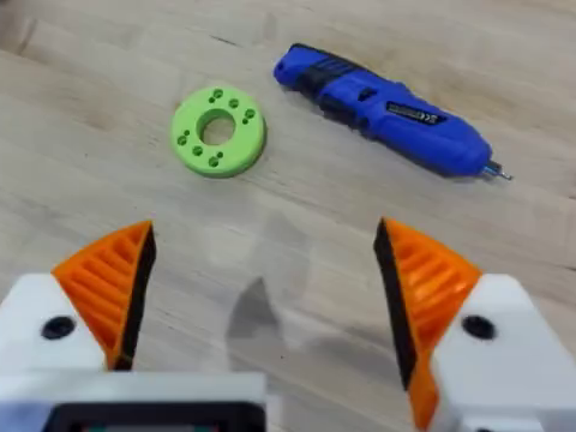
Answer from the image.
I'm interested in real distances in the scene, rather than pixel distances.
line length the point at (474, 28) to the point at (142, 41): 34 centimetres
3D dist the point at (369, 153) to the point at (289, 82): 10 centimetres
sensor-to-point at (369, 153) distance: 42 centimetres
